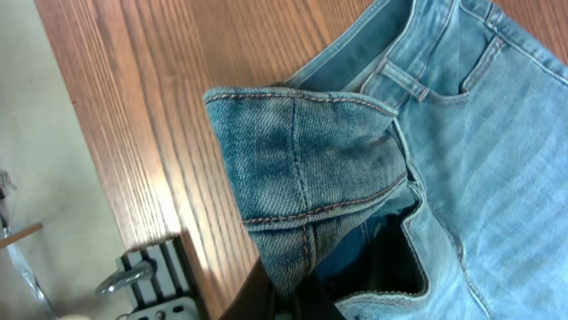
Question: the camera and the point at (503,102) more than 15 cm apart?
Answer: Yes

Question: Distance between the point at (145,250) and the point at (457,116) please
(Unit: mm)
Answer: 333 mm

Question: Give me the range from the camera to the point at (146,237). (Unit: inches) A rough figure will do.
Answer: 12 in

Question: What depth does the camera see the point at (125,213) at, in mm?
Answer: 295 mm

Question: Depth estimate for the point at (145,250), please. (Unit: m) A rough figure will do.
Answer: 0.28 m

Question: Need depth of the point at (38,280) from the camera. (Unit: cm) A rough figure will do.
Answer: 125 cm

